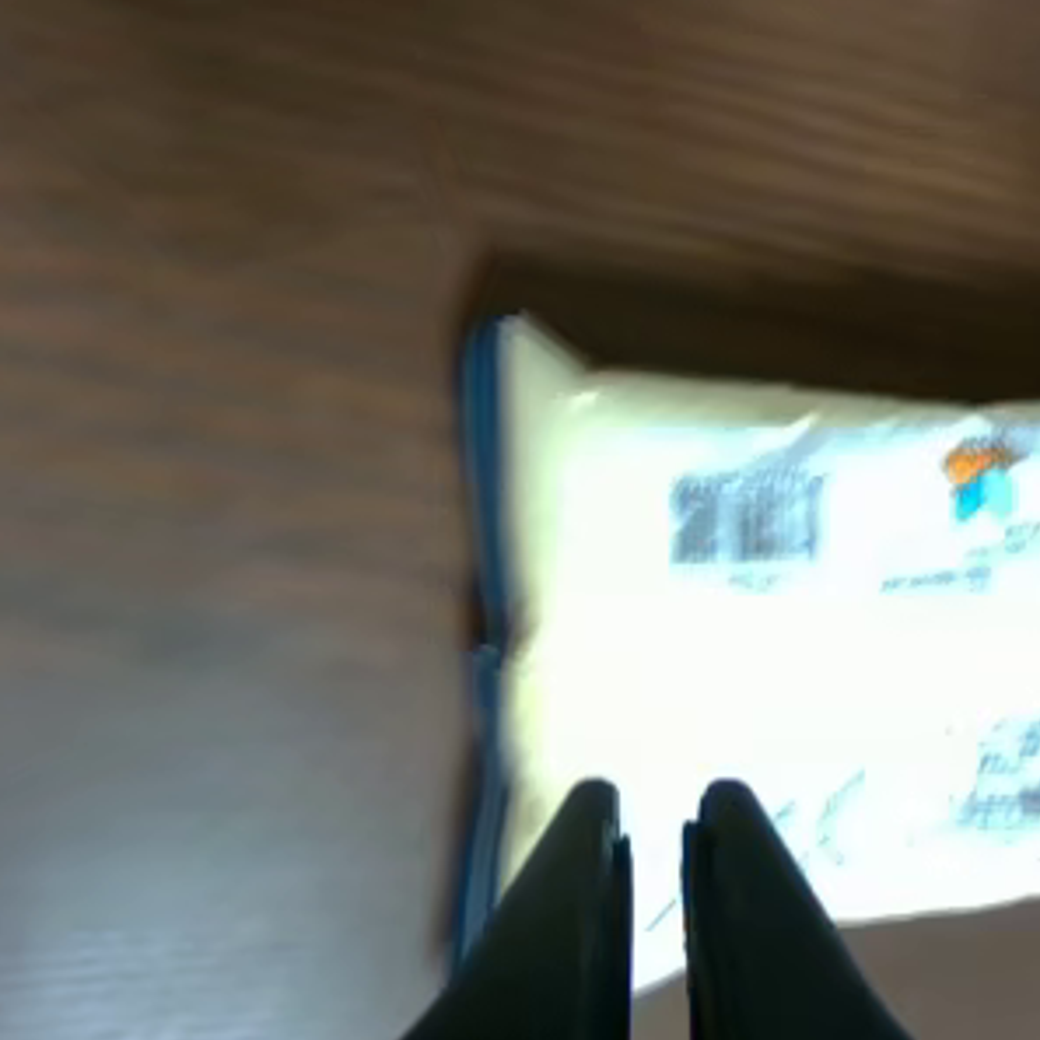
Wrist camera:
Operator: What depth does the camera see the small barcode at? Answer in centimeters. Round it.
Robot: 20 centimetres.
